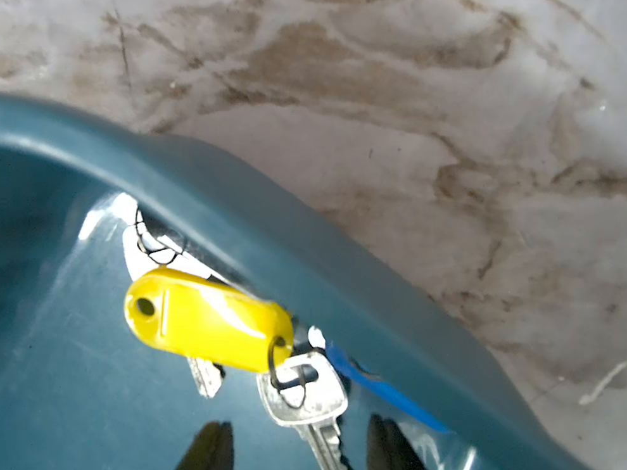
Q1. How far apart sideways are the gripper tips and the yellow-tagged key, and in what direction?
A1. 3.1cm left.

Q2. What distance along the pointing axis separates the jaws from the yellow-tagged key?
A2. 2.8cm.

